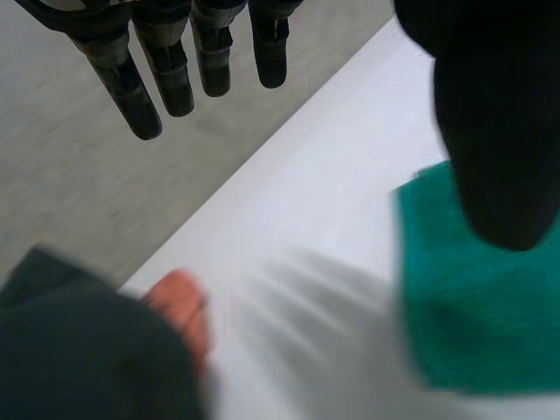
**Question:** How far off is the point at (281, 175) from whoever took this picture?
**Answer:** 20.2 inches

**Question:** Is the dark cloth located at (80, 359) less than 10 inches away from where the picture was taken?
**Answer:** yes

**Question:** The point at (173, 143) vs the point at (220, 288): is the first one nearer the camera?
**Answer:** no

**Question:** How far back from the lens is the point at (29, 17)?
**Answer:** 20.0 inches

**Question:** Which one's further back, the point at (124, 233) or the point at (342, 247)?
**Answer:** the point at (124, 233)

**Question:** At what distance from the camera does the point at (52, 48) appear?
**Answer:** 20.7 inches

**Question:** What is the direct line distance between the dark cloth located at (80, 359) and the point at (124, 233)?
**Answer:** 18.6 inches

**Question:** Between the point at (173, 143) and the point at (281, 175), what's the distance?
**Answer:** 9.5 inches

